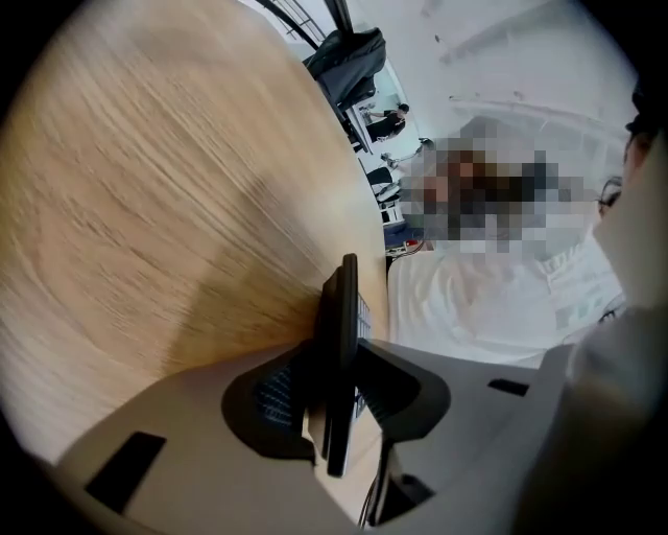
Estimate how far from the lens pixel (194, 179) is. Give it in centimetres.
6.2 centimetres
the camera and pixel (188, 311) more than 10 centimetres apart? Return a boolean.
false
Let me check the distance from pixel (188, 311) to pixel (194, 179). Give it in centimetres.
6.8 centimetres
